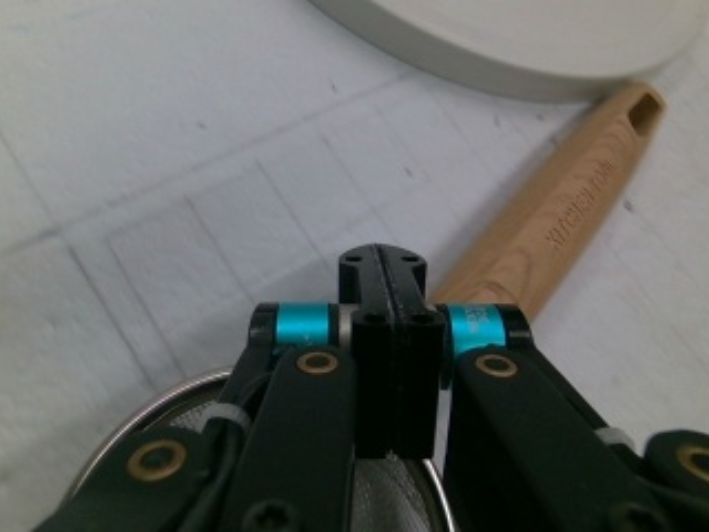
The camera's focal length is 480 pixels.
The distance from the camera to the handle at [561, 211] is 0.131 metres.
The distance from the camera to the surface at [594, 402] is 0.126 metres.
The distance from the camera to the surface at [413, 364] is 0.073 metres.
